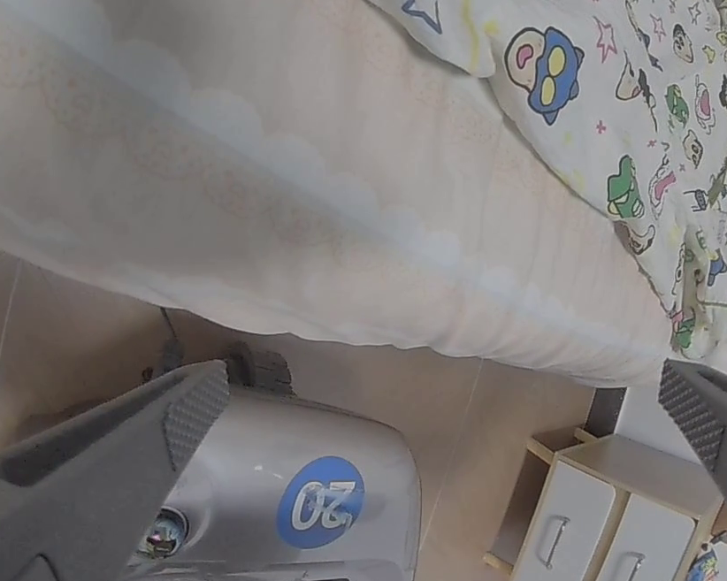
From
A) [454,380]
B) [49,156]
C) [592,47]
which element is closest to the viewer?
[49,156]

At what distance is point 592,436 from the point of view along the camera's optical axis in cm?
122.3

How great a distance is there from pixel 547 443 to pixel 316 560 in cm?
90.0

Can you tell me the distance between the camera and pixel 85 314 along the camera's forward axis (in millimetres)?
498

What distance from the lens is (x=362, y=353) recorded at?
76.7 cm

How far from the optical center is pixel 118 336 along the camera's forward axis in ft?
1.71

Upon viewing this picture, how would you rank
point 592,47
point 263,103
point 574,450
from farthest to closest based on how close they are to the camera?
point 574,450 > point 592,47 > point 263,103

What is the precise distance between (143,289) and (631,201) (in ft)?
0.90

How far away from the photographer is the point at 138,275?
0.579 feet

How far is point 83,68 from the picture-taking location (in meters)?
0.12

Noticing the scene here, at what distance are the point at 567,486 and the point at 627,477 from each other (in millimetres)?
135

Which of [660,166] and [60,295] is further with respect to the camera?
[60,295]

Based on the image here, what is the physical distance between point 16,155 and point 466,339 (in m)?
0.24

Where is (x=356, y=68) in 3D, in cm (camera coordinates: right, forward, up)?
(-0.4, 16.2, 8.3)

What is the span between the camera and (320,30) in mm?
149

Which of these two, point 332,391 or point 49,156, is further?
point 332,391

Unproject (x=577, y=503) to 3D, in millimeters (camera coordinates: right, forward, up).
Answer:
(452, 969, -506)

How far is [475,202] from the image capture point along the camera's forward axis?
8.49 inches

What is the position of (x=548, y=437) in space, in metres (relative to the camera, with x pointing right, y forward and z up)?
(0.470, 1.179, -0.409)

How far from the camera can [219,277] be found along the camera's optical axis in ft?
0.61

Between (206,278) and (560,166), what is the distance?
18.3cm

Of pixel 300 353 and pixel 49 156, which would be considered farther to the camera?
pixel 300 353

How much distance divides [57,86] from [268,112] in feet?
0.22
